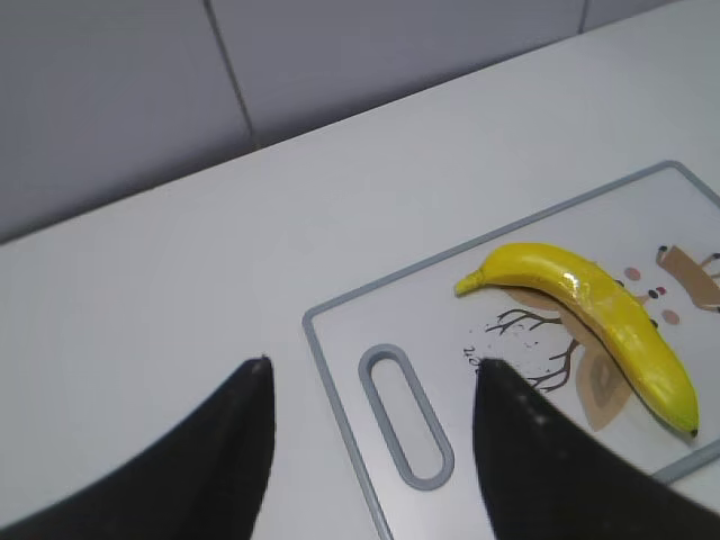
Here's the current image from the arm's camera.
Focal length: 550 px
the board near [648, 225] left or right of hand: Right.
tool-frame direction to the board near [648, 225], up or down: Down.
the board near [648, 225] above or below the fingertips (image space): Above.
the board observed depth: 18.1 in.
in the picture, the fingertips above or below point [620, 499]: Above.
